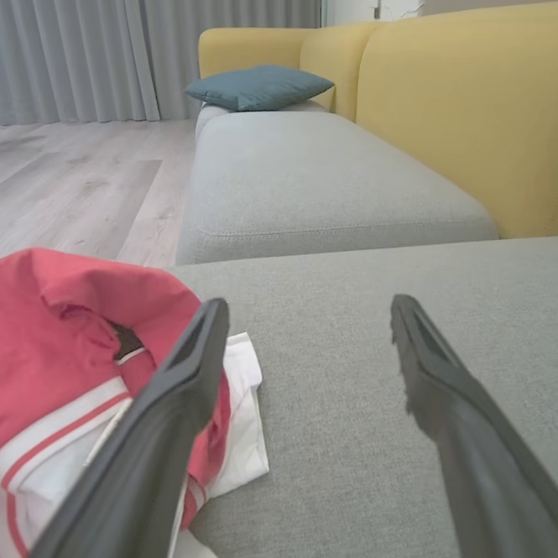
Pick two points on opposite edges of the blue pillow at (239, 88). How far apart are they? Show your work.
Real size ≈ 63.3 cm
Endpoints: (186, 91), (333, 84)
Size in pixels = √((333 - 186)² + (91 - 84)²) = 147 px
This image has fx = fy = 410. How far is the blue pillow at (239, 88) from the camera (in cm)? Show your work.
Distance = focal length · real size / size in pixels = 410 · 63.3 / 147 = 176.6 cm
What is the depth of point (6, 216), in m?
1.552
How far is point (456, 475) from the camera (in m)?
0.067
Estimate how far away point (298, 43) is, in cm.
254.4
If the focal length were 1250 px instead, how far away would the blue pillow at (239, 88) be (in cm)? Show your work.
Distance = focal length · real size / size in pixels = 1250 · 63.3 / 147 = 538.3 cm
